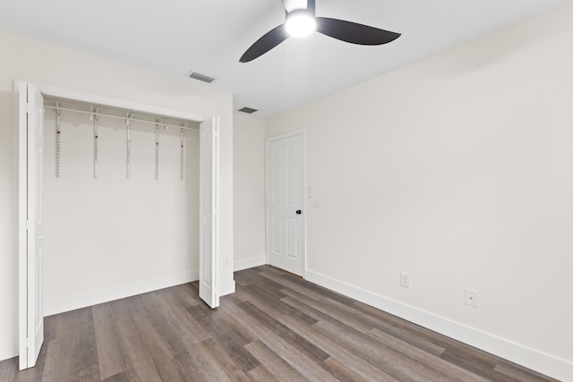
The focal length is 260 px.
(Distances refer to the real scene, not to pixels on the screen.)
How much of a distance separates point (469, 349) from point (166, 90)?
3708mm

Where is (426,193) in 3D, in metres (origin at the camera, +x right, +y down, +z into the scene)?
(1.31, 0.03, 2.44)

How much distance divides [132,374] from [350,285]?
2236mm

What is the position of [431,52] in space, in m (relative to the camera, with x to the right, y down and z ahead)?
(1.30, -1.24, 2.34)

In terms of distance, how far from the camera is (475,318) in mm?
2127

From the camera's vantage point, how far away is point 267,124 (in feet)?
14.6

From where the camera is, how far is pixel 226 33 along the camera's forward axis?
81.6 inches

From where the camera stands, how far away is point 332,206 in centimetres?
332

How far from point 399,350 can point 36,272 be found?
112 inches

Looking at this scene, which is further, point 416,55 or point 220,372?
point 416,55

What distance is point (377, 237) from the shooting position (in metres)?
2.84

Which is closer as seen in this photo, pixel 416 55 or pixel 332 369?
pixel 332 369

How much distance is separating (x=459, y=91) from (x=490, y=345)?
2063 mm

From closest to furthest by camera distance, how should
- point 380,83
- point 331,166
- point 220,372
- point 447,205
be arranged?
point 220,372 → point 447,205 → point 380,83 → point 331,166

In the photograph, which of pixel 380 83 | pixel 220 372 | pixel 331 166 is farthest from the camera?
pixel 331 166

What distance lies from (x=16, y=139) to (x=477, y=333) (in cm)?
393

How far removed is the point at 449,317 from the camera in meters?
2.27

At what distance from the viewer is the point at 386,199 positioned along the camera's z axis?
9.06 feet

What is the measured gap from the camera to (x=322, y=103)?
3.46 metres

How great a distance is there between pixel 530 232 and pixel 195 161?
3472mm

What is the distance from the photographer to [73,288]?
2674 millimetres

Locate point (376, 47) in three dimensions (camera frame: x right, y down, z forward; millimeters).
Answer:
(781, -1244, 2271)

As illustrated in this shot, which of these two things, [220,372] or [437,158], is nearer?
[220,372]
